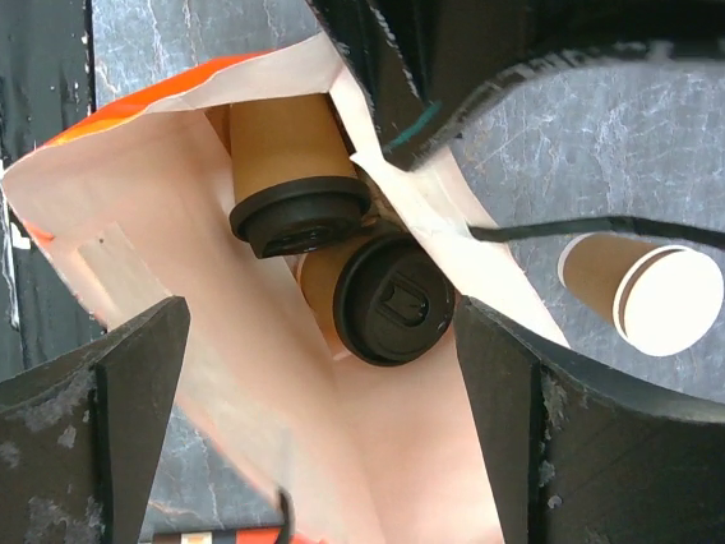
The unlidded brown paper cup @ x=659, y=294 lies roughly 34.9 centimeters from the fingertips.
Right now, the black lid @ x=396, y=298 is 16.4 centimeters from the gripper tips.
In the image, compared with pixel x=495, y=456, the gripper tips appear higher.
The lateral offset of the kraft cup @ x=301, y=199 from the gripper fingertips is 1.1 centimeters to the left.
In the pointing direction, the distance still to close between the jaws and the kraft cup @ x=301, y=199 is 11.7 centimeters.
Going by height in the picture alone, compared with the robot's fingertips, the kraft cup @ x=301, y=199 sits higher.
